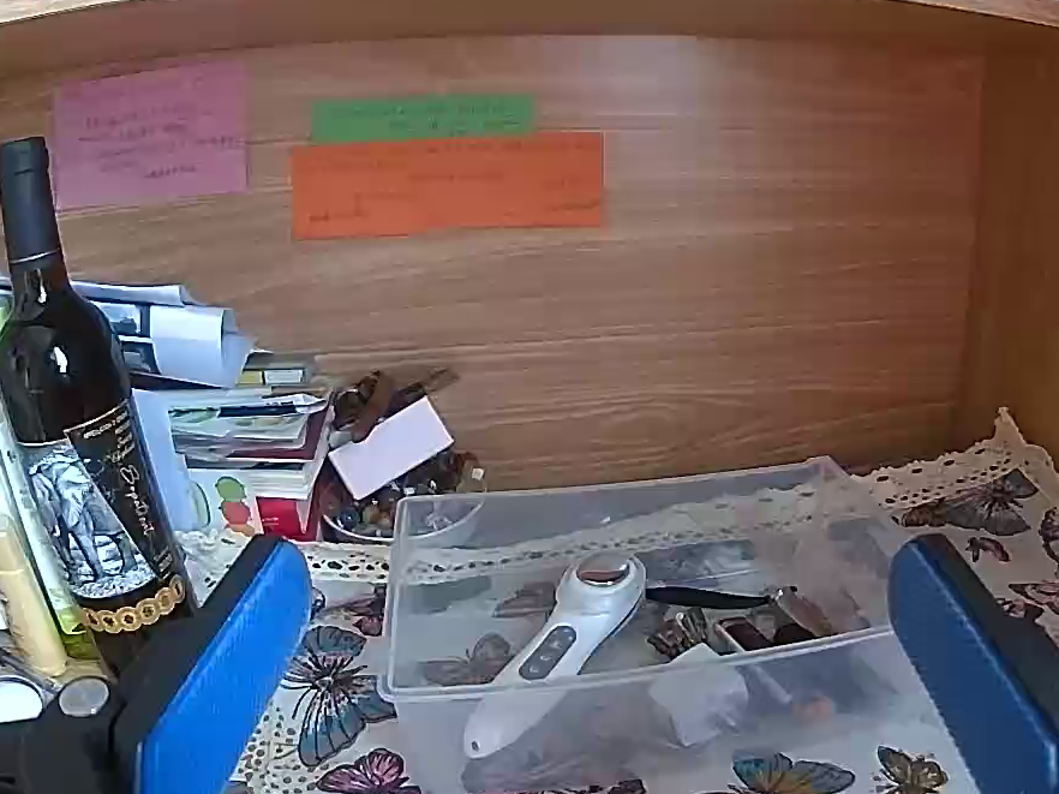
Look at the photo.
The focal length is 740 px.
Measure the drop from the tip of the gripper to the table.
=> ~20.5 centimeters
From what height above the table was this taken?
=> ~28.1 centimeters
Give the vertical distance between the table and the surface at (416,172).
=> ~22.8 centimeters
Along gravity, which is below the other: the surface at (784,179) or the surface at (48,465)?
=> The surface at (48,465)
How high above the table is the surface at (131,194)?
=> ~23.0 centimeters
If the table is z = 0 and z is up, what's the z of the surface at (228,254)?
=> ~18.2 centimeters
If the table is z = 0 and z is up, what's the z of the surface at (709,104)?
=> ~27.1 centimeters
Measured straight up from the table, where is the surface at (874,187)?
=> ~21.4 centimeters
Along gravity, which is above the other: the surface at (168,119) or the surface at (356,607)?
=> The surface at (168,119)
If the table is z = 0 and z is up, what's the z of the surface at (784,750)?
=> ~0.0 centimeters
